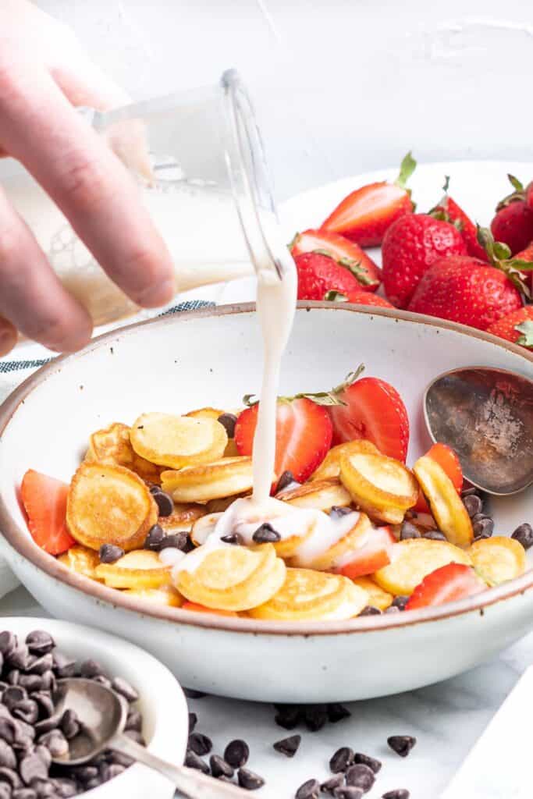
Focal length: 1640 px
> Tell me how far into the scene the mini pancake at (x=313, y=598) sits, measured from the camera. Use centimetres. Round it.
47 centimetres.
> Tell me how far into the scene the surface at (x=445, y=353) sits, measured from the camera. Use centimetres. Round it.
57 centimetres.
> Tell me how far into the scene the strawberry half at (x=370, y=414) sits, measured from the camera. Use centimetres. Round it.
56 centimetres.
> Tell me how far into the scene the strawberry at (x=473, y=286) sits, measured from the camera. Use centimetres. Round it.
62 centimetres.
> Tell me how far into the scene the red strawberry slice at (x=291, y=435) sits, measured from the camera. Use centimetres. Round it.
56 centimetres.
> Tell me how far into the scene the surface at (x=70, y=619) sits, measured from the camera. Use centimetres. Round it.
47 centimetres.
